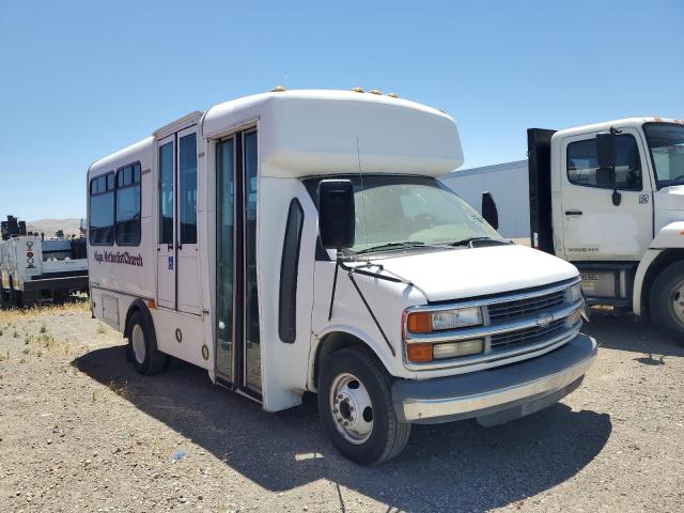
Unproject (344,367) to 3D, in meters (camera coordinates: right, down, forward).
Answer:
(0.02, 0.79, 4.09)

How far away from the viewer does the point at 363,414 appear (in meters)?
4.08

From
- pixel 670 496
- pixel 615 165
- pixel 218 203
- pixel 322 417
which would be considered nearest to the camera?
pixel 670 496

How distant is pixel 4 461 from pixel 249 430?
1948mm

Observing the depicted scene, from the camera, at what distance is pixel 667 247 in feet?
23.1

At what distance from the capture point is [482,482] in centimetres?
386

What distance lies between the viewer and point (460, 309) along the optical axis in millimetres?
3705

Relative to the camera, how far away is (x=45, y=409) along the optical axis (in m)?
5.86

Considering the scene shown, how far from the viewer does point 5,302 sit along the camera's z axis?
54.7 ft

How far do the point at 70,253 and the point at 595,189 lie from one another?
46.4 ft

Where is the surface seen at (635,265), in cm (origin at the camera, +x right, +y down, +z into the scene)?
(390, 12, 759)

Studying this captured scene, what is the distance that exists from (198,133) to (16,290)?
12.3 meters

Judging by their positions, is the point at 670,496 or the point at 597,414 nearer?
the point at 670,496

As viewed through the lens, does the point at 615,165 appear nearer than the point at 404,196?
No

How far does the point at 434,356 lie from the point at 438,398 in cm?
26

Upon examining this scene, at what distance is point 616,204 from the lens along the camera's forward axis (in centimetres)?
763

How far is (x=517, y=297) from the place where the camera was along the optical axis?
390 cm

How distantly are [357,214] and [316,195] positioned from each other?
0.38 meters

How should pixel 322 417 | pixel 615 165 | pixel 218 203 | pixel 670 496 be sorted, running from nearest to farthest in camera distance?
pixel 670 496, pixel 322 417, pixel 218 203, pixel 615 165

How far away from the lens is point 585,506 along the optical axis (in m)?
3.51

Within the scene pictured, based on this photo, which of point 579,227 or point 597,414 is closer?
point 597,414

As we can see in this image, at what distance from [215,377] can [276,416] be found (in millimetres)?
754

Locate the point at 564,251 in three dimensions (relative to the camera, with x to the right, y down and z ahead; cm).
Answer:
(324, -7, 830)
